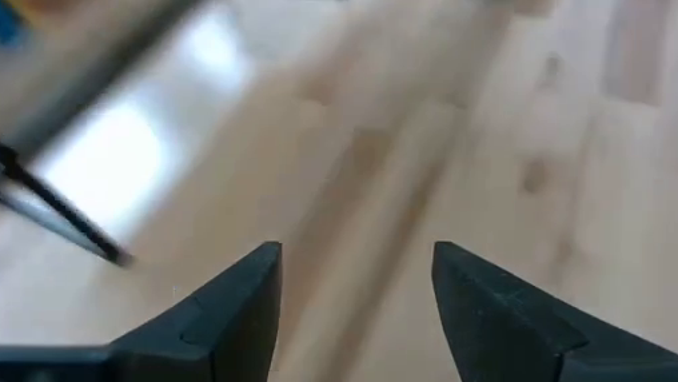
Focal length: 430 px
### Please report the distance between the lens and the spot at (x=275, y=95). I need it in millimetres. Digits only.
464

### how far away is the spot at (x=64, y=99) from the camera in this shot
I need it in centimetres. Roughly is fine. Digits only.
27

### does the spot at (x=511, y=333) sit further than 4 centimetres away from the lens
yep

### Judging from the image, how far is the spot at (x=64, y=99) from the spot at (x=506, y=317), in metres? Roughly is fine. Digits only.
0.29

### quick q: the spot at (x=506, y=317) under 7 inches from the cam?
yep

